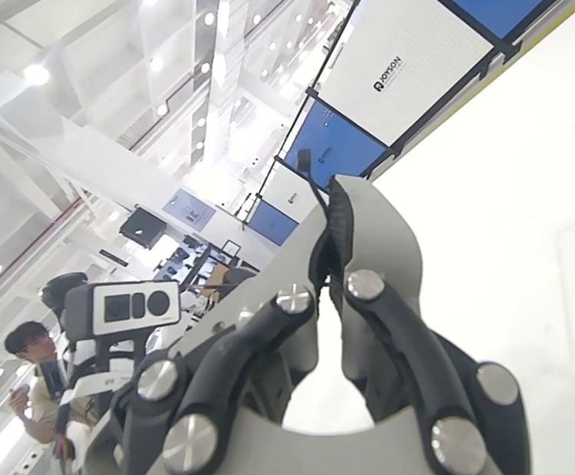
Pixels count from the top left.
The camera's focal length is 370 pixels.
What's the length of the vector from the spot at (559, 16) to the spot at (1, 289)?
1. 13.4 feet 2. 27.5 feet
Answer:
2
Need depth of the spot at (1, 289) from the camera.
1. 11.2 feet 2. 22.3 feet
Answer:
2
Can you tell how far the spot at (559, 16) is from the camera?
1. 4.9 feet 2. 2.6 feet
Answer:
1
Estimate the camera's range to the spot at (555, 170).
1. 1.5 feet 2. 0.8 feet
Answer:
2
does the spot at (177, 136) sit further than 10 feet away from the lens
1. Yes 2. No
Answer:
1
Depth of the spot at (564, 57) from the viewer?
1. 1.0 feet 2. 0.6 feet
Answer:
1
